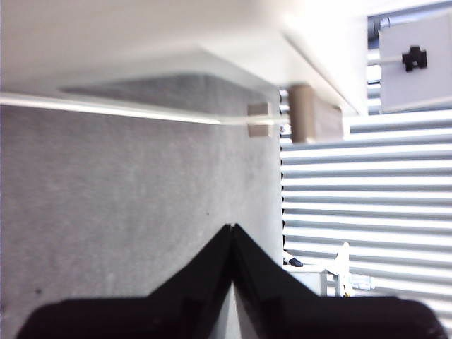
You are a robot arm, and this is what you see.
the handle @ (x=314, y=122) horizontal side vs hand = right
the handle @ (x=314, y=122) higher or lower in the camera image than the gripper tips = higher
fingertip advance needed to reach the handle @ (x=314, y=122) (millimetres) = 51
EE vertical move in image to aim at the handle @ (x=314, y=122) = up
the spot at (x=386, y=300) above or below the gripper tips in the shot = below
